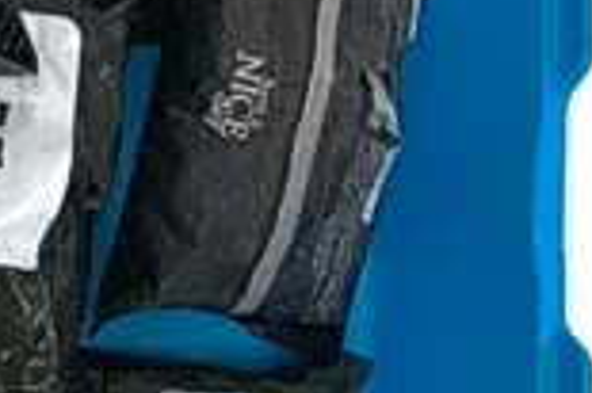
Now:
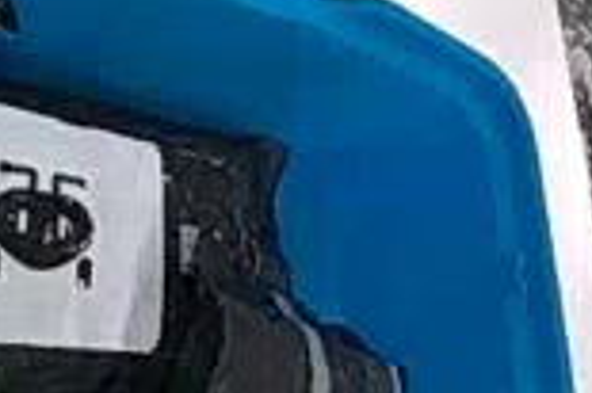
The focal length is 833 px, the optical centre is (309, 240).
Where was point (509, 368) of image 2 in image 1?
[536, 8]
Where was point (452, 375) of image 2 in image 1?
[481, 20]
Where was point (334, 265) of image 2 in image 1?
out of view
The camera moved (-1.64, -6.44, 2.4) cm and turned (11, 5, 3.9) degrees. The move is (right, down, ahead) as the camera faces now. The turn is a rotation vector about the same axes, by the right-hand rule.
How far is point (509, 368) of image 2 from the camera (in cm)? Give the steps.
Match in image 1: (536, 8)
Lens distortion: small
With the camera's turn undone = (536, 8) rotated by (-11, -5, -3.9) degrees = (443, 165)
Parallax in y = 165 - 368 = -203 px
Pixels from centre = 165 - 240 = -75 px
Depth = (focal length × move down - pixels from centre × move ahead) / parallax = (833 × (-6.44) - (-75) × 2.4) / (-203) = (-5364.52 - (-180)) / (-203) = -5184.52 / (-203) = 25.5 cm
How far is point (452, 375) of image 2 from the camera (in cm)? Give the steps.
Match in image 1: (481, 20)
Lens distortion: small
With the camera's turn undone = (481, 20) rotated by (-11, -5, -3.9) degrees = (393, 178)
Parallax in y = 178 - 375 = -197 px
Pixels from centre = 178 - 240 = -62 px
Depth = (focal length × move down - pixels from centre × move ahead) / parallax = (833 × (-6.44) - (-62) × 2.4) / (-197) = (-5364.52 - (-148.8)) / (-197) = -5215.72 / (-197) = 26.5 cm
